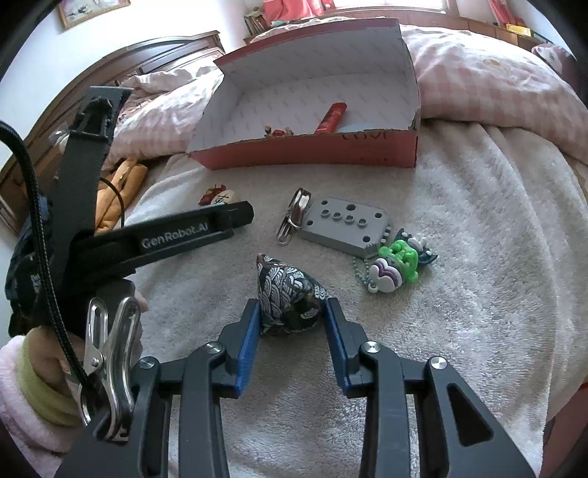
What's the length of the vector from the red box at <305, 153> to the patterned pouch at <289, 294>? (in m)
0.159 meters

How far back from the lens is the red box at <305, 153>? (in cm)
21.2 centimeters

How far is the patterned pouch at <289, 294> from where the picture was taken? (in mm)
103 millimeters

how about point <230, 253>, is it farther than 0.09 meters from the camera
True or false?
true

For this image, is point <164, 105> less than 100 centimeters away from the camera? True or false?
true

